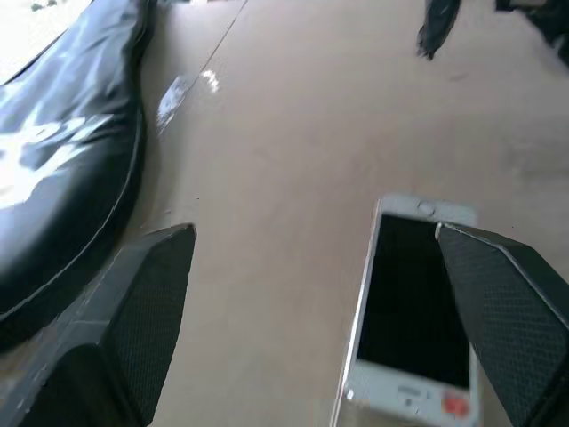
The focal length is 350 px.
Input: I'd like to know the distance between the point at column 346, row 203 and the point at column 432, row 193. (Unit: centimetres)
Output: 6.2
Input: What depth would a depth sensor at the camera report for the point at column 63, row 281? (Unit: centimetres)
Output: 20.0
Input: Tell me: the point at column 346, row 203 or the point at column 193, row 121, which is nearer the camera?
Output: point at column 346, row 203
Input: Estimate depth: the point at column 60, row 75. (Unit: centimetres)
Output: 39.3
